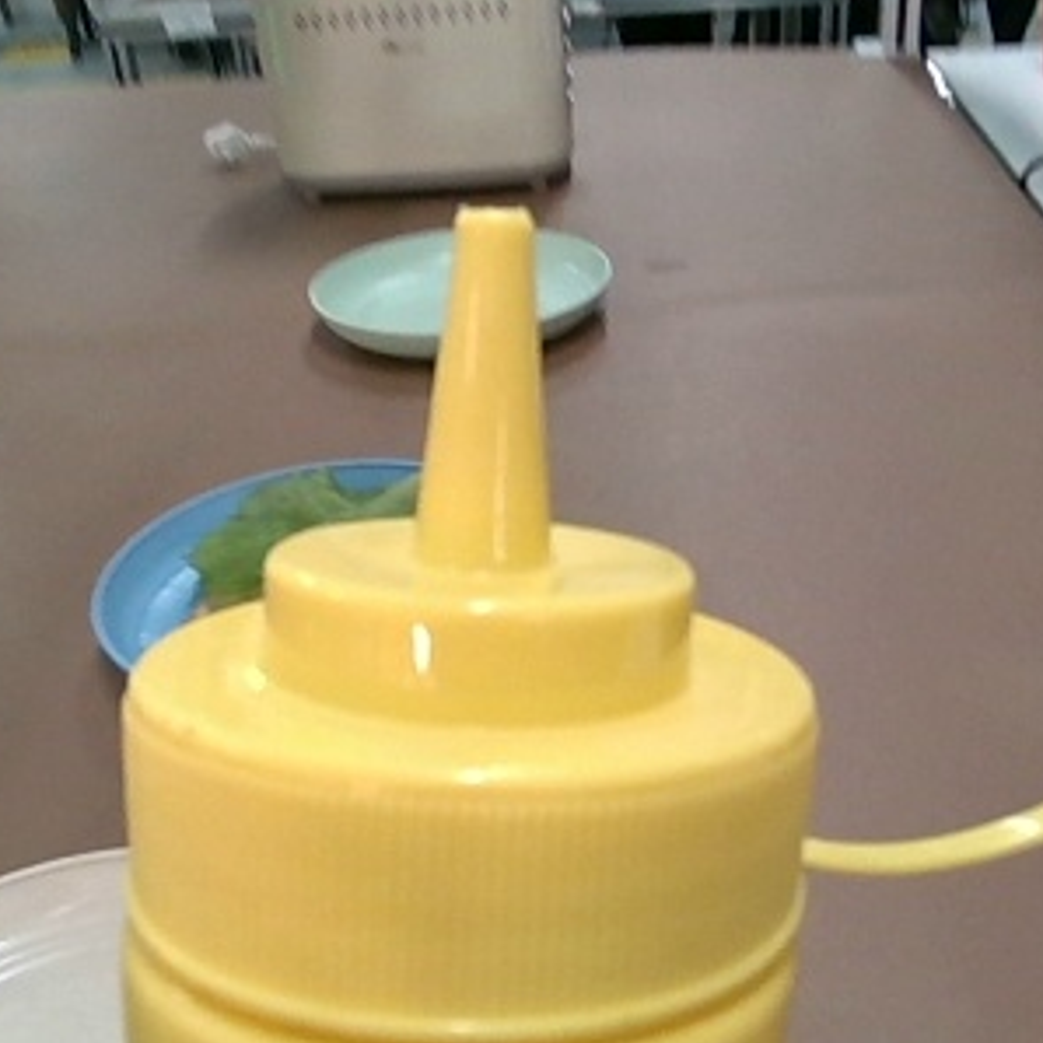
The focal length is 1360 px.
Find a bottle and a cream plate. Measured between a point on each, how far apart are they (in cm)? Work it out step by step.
Bottle: at (467, 796), depth ≈ 8.6 cm
Cream plate: at (379, 295), depth ≈ 91.6 cm
Offset in the image plane ≈ 24.2 cm
Depth offset = 91.6 − 8.6 = 83.0 cm
Distance = √(offset in the image plane² + depth offset²) = √(24.2² + 83.0²) = 86.5 cm
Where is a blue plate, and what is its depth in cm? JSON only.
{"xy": [148, 596], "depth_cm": 60.0}
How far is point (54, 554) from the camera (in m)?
0.671
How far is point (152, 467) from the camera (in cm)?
74.3
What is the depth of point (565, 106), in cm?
112.8
